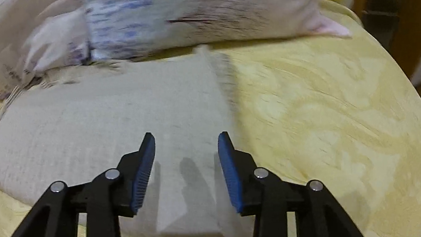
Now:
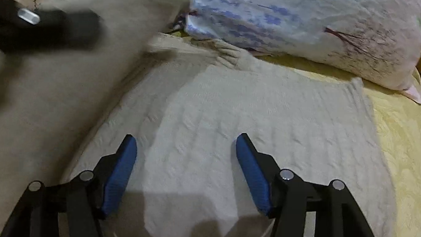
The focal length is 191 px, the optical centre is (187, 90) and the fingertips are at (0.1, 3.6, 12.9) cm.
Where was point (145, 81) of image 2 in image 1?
[71, 102]
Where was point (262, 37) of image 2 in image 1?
[132, 47]
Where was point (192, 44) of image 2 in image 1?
[97, 68]
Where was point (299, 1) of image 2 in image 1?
[140, 14]
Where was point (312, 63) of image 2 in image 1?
[185, 47]
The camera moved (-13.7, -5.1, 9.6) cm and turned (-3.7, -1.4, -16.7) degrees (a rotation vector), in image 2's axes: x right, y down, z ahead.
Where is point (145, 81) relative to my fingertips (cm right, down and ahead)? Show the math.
In image 1: (71, 102)
Lens distortion: too large to triangulate
Depth by eye: about 17.2 cm
Right of the camera = (x - centre x) * depth / focal length = (145 - 187) * 17.2 / 191 = -3.8 cm
Down from the camera = (y - centre y) * depth / focal length = (81 - 90) * 17.2 / 191 = -0.8 cm
From the fingertips = (right, down, depth) - fingertips = (-3.8, -0.8, 17.2) - (0.1, 3.6, 12.9) = (-3.9, -4.4, 4.3) cm
Would closing now pinch that exact spot? no
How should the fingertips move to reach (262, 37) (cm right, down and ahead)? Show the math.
In image 1: (132, 47)
Lens distortion: too large to triangulate
Depth by eye: about 18.7 cm
Right of the camera: about 8.0 cm
Down from the camera: about -5.7 cm
From the fingertips = (right, down, depth) - fingertips = (8.0, -5.7, 18.7) - (0.1, 3.6, 12.9) = (7.9, -9.3, 5.8) cm
Would closing now pinch that exact spot? no
